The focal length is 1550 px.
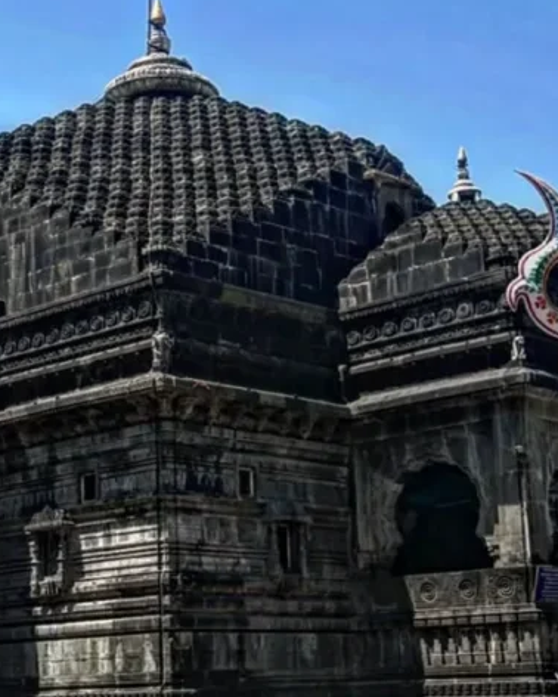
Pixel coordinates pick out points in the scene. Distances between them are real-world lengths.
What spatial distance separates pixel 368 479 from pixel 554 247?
15.1m

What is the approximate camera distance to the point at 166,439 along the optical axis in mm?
24756

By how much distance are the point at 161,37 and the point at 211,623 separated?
49.8 ft

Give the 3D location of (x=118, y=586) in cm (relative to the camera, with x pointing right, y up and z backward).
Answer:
(-256, -381, -2481)

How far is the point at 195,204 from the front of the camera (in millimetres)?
28087

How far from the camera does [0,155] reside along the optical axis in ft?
100

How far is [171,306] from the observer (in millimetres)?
25297

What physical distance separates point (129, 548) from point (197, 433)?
2.15 m

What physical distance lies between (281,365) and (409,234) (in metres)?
3.49

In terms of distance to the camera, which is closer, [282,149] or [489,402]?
[489,402]

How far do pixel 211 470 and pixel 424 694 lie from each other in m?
5.07

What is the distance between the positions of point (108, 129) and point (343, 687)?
38.9 ft

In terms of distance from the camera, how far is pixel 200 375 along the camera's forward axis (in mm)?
25355

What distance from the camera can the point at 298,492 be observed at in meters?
26.7

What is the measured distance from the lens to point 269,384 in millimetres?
26413

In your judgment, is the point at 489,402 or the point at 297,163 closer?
the point at 489,402

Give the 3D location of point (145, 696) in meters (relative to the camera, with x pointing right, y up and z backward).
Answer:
(-2.07, -5.37, -24.04)

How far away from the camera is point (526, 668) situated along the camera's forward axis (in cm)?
2434

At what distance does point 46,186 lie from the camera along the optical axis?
28.7 metres

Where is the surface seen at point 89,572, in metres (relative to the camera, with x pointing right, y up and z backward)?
(-3.11, -3.66, -25.41)
